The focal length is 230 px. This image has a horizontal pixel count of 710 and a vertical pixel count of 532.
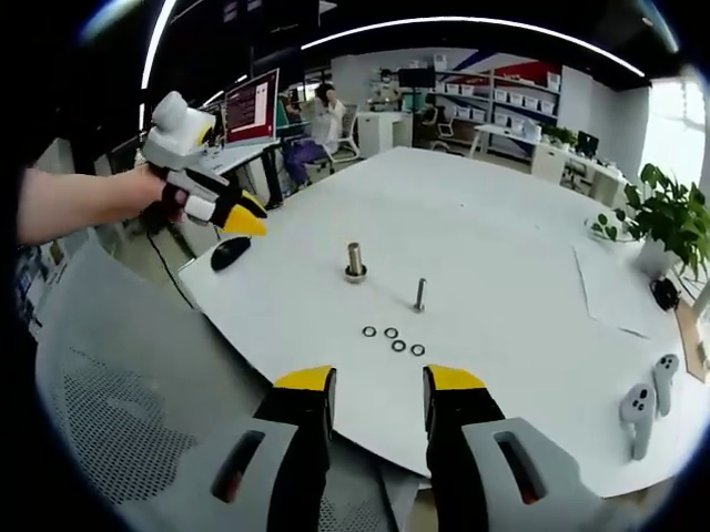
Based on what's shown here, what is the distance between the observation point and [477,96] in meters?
4.178

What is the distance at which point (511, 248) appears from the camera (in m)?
0.437

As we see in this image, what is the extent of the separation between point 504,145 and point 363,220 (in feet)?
17.894

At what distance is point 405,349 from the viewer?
289mm

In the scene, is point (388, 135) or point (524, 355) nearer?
point (524, 355)

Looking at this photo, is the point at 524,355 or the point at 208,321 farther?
the point at 208,321

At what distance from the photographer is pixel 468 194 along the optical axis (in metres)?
0.647

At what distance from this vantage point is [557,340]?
0.860ft

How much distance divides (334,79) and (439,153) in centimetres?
602.7

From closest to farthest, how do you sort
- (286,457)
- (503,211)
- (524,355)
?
(286,457)
(524,355)
(503,211)

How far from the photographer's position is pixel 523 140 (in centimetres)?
230.0

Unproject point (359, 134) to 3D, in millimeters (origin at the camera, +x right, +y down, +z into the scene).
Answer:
(-158, -2405, 3768)

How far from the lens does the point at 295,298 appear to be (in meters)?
0.369

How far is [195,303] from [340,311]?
30.3 centimetres

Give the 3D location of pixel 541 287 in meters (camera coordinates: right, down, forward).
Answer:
(0.319, 0.037, 0.348)

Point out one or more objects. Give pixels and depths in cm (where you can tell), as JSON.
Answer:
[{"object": "white round table", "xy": [499, 244], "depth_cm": 45.1}, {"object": "black mouse", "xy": [230, 253], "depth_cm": 45.8}, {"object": "potted plant", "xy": [666, 222]}, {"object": "loose bolt", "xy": [421, 294], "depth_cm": 31.4}]

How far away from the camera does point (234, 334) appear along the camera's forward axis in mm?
317

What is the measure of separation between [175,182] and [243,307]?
0.246 m
